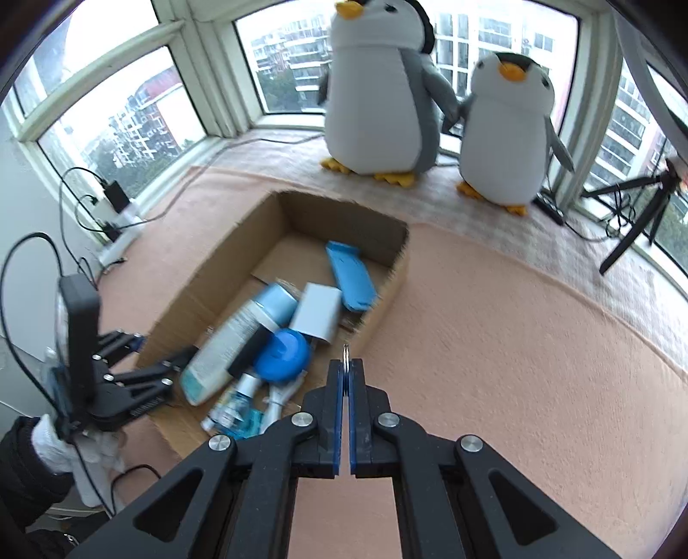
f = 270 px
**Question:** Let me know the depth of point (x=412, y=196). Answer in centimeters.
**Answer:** 33.4 centimeters

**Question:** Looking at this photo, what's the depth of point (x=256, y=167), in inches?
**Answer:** 17.0 inches

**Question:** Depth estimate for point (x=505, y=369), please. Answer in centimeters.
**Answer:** 20.9 centimeters

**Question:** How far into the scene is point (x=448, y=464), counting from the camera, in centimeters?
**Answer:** 6.3 centimeters

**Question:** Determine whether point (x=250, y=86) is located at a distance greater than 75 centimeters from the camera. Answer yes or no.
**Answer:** no

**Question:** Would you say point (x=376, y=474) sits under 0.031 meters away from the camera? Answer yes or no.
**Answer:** no

